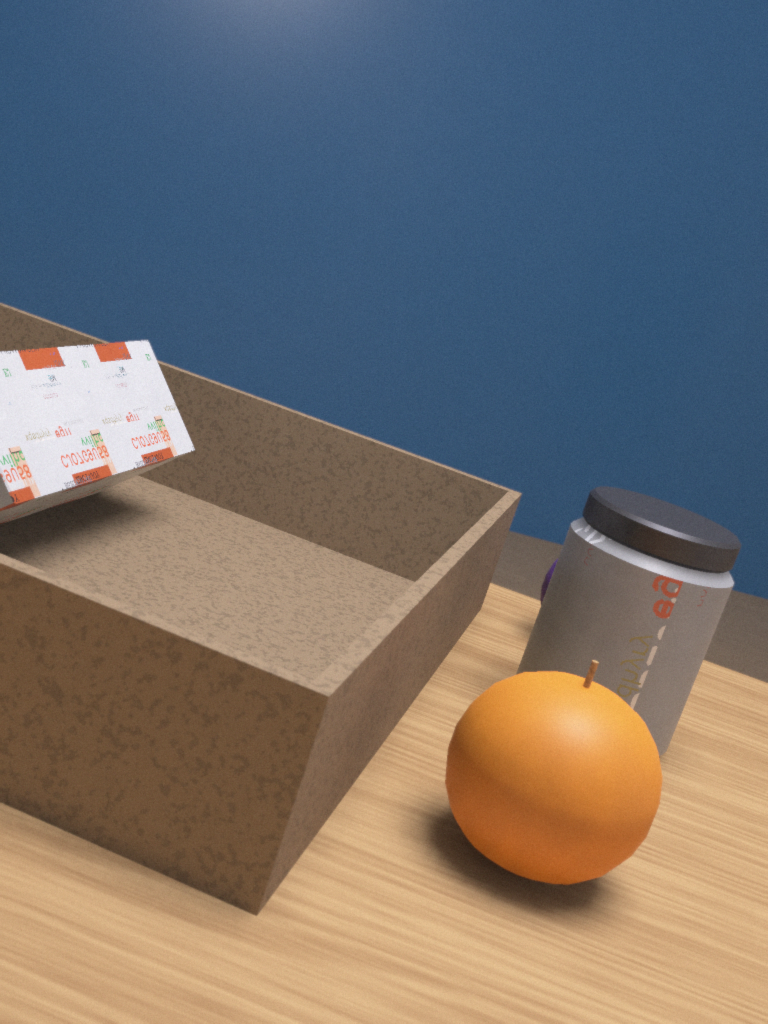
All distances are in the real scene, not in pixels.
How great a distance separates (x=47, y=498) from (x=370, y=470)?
0.753 ft

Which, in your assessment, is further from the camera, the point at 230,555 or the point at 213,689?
the point at 230,555

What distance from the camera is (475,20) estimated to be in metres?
3.524

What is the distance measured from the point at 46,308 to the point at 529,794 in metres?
3.340

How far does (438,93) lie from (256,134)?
0.520 metres

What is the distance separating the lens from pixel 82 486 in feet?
2.017

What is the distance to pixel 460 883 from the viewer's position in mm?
448

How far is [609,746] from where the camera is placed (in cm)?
43.8

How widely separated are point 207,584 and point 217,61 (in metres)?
3.077

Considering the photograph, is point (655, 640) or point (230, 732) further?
point (655, 640)

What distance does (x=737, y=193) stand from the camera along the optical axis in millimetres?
3794

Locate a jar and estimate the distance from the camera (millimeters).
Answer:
(635, 602), 578 millimeters

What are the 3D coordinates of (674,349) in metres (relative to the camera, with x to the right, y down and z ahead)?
(0.884, -0.495, 3.904)

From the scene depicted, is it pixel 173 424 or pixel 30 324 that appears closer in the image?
pixel 173 424

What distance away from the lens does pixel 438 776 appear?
1.726 feet

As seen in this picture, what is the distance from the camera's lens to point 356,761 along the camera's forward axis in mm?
480

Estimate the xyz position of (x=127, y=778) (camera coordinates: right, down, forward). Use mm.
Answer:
(-79, 82, 393)

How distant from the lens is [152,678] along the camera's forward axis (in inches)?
15.17
